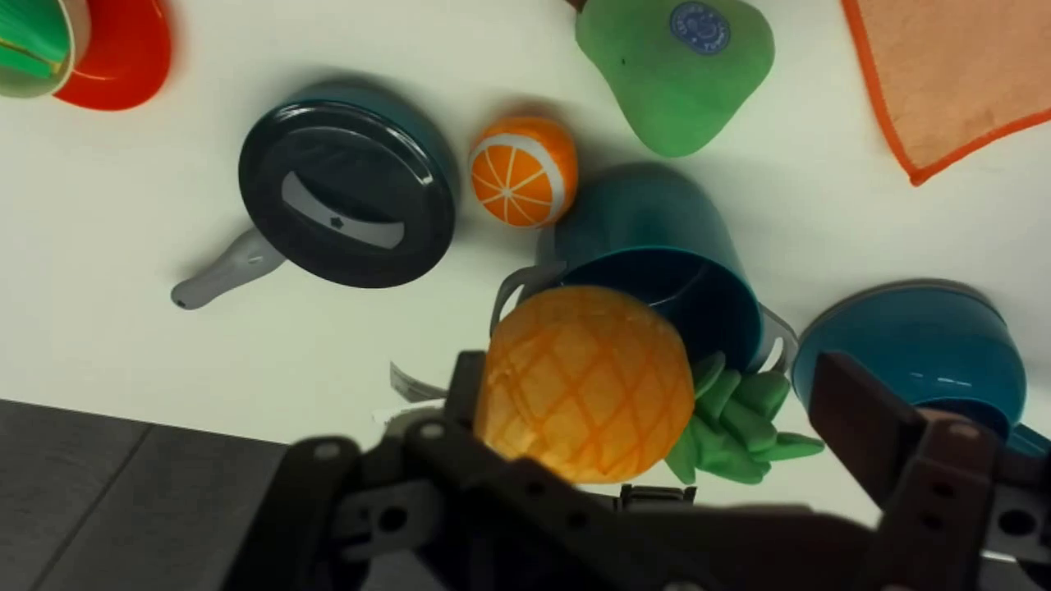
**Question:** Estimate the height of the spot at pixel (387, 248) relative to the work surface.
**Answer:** approx. 3.3 centimeters

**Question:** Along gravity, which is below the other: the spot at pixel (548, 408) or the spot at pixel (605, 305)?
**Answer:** the spot at pixel (605, 305)

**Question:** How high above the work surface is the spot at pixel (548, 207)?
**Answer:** approx. 4.1 centimeters

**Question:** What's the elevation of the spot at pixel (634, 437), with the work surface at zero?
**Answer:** approx. 15.1 centimeters

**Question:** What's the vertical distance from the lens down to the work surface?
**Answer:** approx. 29.7 centimeters

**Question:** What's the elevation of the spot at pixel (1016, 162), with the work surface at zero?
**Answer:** approx. 0.0 centimeters

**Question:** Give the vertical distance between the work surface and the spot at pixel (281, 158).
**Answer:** approx. 3.0 centimeters

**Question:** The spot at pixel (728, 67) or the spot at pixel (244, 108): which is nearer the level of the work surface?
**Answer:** the spot at pixel (244, 108)

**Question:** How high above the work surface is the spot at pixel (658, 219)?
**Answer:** approx. 5.4 centimeters

